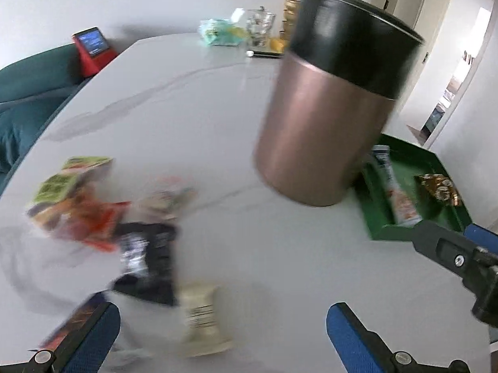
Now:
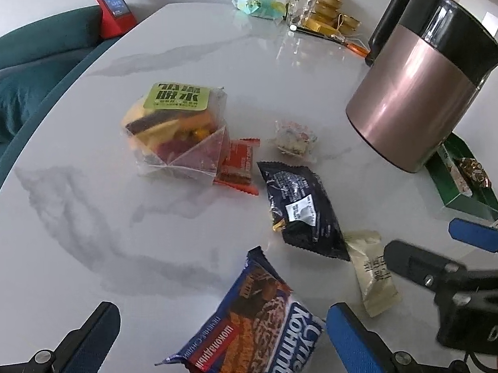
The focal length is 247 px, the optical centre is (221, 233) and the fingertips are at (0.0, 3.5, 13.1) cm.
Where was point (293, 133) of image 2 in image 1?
[160, 192]
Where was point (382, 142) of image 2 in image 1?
[280, 180]
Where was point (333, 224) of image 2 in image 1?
[160, 277]
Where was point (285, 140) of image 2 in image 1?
[149, 200]
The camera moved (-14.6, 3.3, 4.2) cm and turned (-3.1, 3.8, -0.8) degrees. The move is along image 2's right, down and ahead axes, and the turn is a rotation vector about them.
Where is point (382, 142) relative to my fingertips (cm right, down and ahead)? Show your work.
Match in image 1: (280, 180)
Lens distortion: too large to triangulate
Estimated depth ≈ 23.7 cm
Right of the camera ≈ 19.6 cm
Down from the camera ≈ -11.0 cm
Offset = (right, down, depth) − fingertips = (19.6, -11.0, 23.7) − (0.0, 3.5, 13.1) = (19.6, -14.5, 10.6) cm
Would the fingertips close on that exact spot? no
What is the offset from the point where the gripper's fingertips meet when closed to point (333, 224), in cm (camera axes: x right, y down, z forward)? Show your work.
Match in image 1: (160, 277)
Lens distortion: small
With the camera's turn undone = (160, 277) rotated by (3.1, -3.8, 0.8) degrees = (142, 263)
Parallax in x = 142 − 333 = -191 px
Pixels from centre = 142 − 221 = -79 px
Depth = (focal length × move right − pixels from centre × move ahead) / parallax = (247 × (-14.6) − (-79) × 4.2) / (-191) = (-3606.2 − (-331.8)) / (-191) = -3274.4 / (-191) = 17.1 cm
Right of the camera ≈ 8.4 cm
Down from the camera ≈ -0.7 cm
Offset = (right, down, depth) − fingertips = (8.4, -0.7, 17.1) − (0.0, 3.5, 13.1) = (8.4, -4.2, 4.0) cm
Would the fingertips close on that exact spot? no
